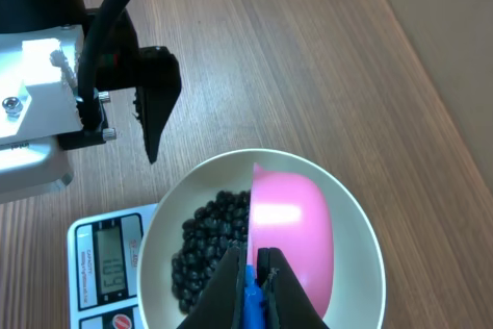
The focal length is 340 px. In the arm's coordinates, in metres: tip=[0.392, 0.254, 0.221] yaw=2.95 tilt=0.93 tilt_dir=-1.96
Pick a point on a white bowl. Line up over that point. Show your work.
White bowl: at (223, 173)
Going straight down, the gripper lands at: (189, 298)
Offset right in the picture: about 0.013 m
Offset up in the picture: about 0.087 m
Picture right, in the arm's axes = (cos(yaw), sin(yaw)) = (cos(2.95), sin(2.95)) = (-0.982, 0.190)
Picture up, in the arm's axes = (-sin(yaw), cos(yaw)) = (-0.190, -0.982)
Move = offset right * picture right + offset up * picture up = 0.013 * (-0.982, 0.190) + 0.087 * (-0.190, -0.982) = (-0.029, -0.083) m
New position = tip + move = (0.392, 0.254) + (-0.029, -0.083) = (0.363, 0.171) m
Distance to move = sqrt((-0.029)^2 + (-0.083)^2) = 0.088 m
Lined up to begin with (within 0.02 m)? 0.088 >= 0.02, so no
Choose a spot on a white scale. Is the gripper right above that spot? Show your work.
White scale: at (105, 235)
Going straight down, the gripper lands at: (189, 298)
Offset right in the picture: about -0.075 m
Offset up in the picture: about 0.047 m
Picture right, in the arm's axes = (cos(yaw), sin(yaw)) = (cos(2.95), sin(2.95)) = (-0.982, 0.190)
Picture up, in the arm's axes = (-sin(yaw), cos(yaw)) = (-0.190, -0.982)
Move = offset right * picture right + offset up * picture up = -0.075 * (-0.982, 0.190) + 0.047 * (-0.190, -0.982) = (0.065, -0.060) m
New position = tip + move = (0.392, 0.254) + (0.065, -0.060) = (0.457, 0.194) m
Distance to move = sqrt(0.065^2 + (-0.060)^2) = 0.088 m
Lined up (within 0.02 m)? 0.088 >= 0.02, so no
